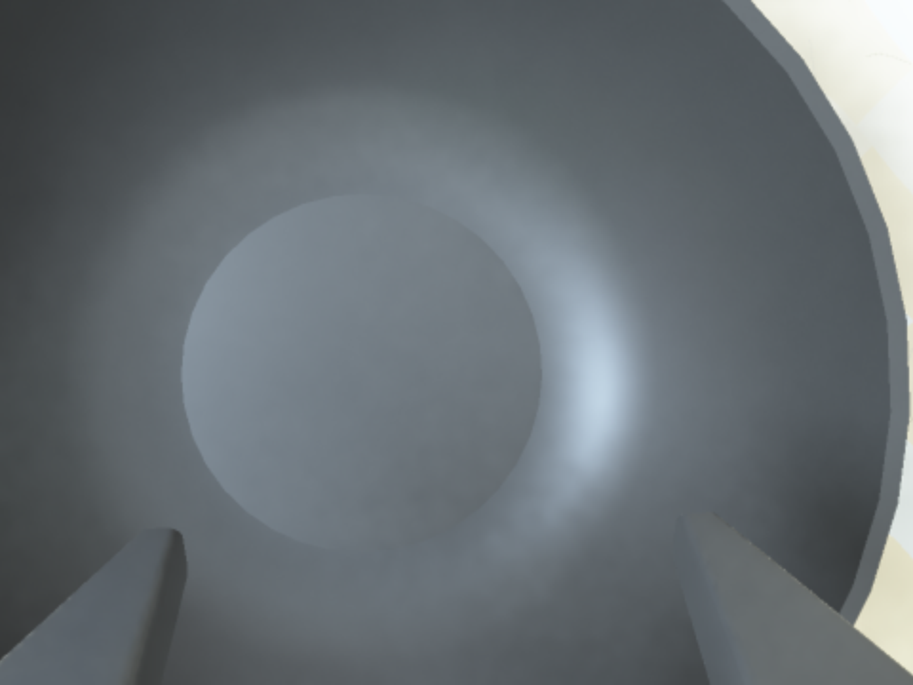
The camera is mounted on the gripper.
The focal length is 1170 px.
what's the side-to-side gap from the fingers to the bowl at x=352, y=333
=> Measured sideways from the fingers, the position of the bowl is 0.013 meters to the left.
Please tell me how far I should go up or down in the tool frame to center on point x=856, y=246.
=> The gripper's vertical error to point x=856, y=246, expressed in its own frame, is 0.017 meters up.
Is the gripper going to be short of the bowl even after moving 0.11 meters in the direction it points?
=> no
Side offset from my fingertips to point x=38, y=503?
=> Compared with the fingertips, point x=38, y=503 sits off to the side by 0.064 meters to the left.
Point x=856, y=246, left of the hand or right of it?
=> Compared with the jaws, point x=856, y=246 is off to the right.
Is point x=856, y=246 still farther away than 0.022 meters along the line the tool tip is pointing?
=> yes
